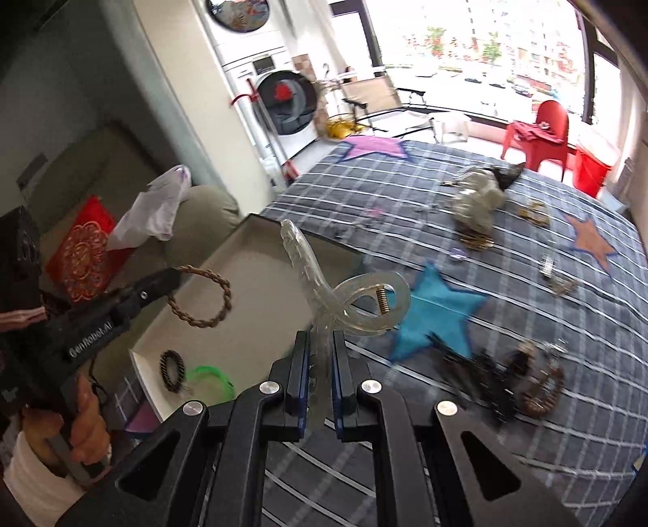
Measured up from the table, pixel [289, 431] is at 6.5 in.
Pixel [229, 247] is 0.7 in above the table.
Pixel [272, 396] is 6.4 in above the table.
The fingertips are 4.6 in off the table.
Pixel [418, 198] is 0.0 in above the table.
